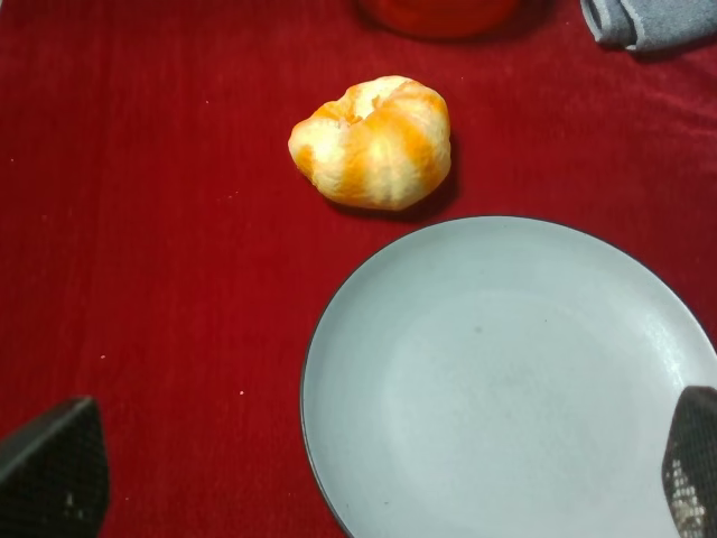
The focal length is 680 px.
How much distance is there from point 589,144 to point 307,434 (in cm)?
27.7

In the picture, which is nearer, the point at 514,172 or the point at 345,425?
the point at 345,425

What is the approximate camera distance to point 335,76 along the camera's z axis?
0.51 meters

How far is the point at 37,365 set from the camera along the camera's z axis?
39.3 cm

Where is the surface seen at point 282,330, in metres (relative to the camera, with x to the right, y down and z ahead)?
(-0.044, 0.038, 0.400)

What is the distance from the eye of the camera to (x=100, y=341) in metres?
0.40

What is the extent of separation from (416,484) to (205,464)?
110mm

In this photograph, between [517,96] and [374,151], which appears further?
[517,96]

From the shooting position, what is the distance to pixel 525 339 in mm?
389

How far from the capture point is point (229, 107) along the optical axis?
49.8 centimetres

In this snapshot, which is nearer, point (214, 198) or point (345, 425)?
point (345, 425)

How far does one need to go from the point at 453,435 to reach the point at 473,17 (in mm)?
317

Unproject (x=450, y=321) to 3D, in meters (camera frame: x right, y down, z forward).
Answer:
(0.054, 0.032, 0.396)

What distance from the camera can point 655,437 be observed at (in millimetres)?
354

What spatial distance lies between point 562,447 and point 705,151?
0.24 meters

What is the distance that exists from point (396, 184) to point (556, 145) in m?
0.13

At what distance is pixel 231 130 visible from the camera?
0.48 m

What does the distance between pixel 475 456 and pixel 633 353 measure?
0.11m

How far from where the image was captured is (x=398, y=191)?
41.1 centimetres

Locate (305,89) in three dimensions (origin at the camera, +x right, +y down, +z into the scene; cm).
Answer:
(-3.8, -13.0, 50.5)

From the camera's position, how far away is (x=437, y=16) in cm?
50.9
